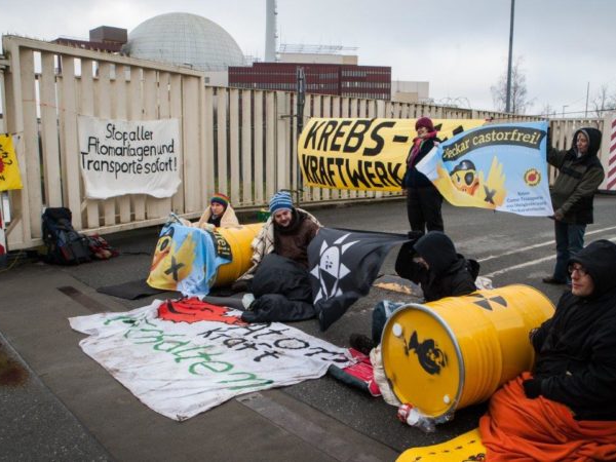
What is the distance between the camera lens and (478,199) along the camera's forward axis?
7206 millimetres

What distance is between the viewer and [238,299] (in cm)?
648

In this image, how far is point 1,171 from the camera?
8.00 metres

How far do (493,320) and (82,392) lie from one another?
290cm

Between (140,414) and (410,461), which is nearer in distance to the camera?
(410,461)

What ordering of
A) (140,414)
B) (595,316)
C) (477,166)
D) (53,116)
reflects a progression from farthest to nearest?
1. (53,116)
2. (477,166)
3. (140,414)
4. (595,316)

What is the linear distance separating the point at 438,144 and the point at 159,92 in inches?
207

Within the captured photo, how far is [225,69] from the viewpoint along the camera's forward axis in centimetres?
5792

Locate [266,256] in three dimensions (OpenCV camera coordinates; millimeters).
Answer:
(-453, 275, 6381)

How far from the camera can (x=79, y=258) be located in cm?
841

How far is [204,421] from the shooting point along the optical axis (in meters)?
3.76

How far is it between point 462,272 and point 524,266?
4.23 metres

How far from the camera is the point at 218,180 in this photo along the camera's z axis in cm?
1215

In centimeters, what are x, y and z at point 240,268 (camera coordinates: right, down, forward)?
(-81, 45, 709)

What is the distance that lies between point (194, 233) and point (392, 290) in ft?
7.94

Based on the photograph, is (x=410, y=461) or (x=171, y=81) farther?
(x=171, y=81)

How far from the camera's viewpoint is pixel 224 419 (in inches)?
149

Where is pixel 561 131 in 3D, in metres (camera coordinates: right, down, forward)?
(8.77, -3.43, 20.00)

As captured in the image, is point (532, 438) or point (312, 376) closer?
point (532, 438)

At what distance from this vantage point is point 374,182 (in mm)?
10011

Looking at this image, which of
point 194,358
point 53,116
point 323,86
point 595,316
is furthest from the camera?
point 323,86

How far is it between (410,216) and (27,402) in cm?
505

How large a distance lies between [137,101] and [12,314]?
4.82 meters
